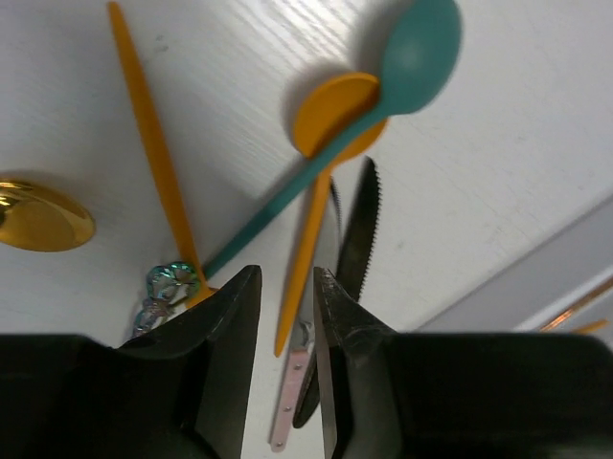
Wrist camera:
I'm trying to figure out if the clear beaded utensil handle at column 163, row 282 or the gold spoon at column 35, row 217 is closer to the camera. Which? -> The gold spoon
